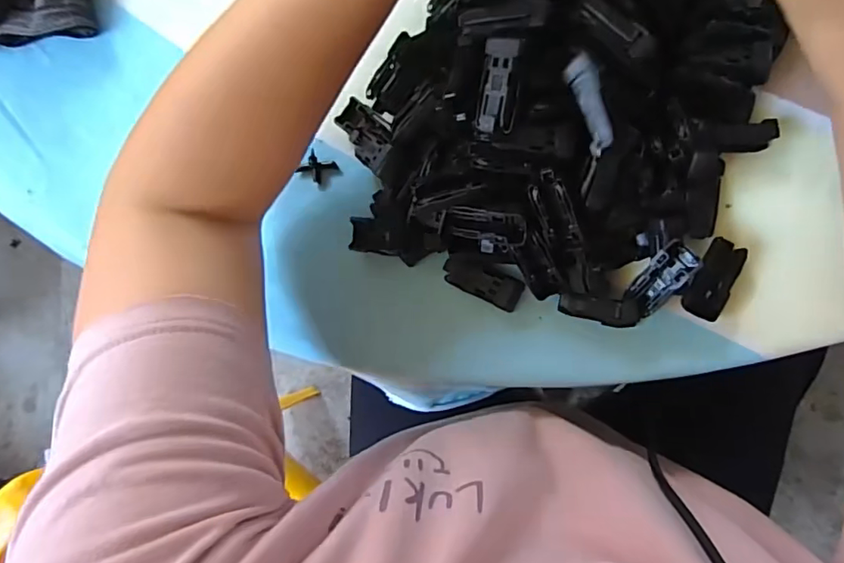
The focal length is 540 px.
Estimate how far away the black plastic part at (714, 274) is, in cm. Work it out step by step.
Edge pixels: (732, 242), (695, 316)
Physical size ≈ 4.8 cm
Size in pixels = √((732 − 695)² + (316 − 242)²) = 83 px
Depth = focal length × physical size / size in pixels = 540 × 4.8 / 83 = 31.2 cm
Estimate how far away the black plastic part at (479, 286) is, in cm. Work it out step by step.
Edge pixels: (445, 261), (520, 299)
Physical size ≈ 5.0 cm
Size in pixels = √((520 − 445)² + (299 − 261)²) = 84 px
Depth = focal length × physical size / size in pixels = 540 × 5.0 / 84 = 32.1 cm
